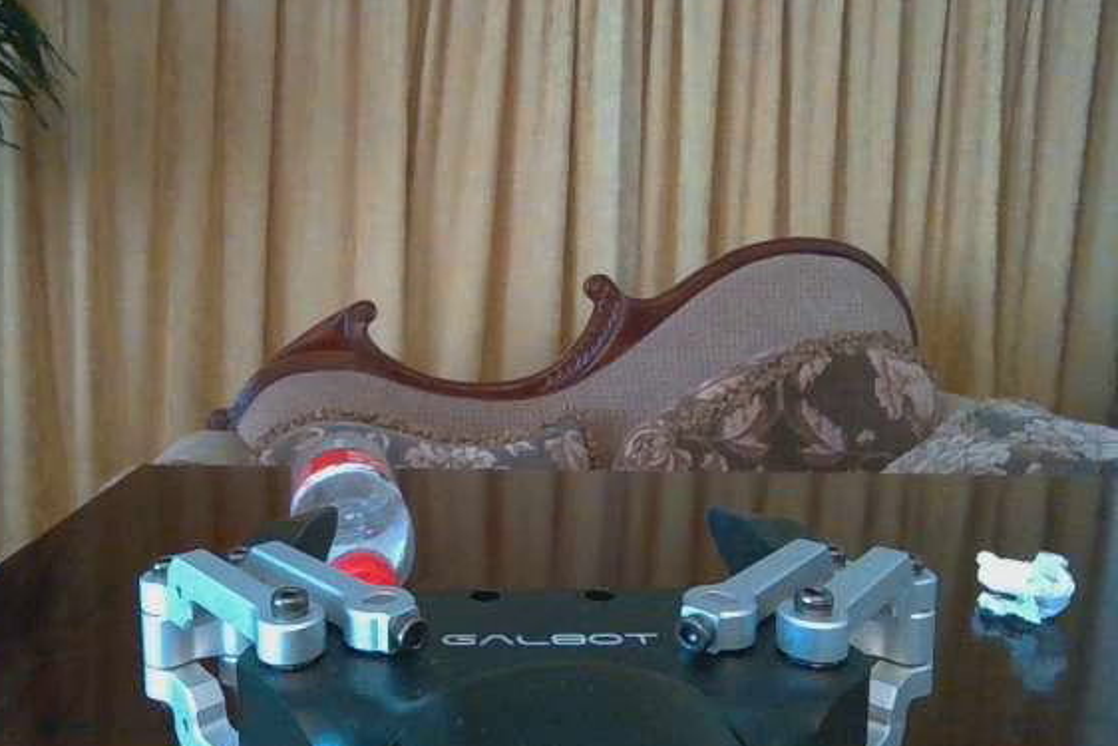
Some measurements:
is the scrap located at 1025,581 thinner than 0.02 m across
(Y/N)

N

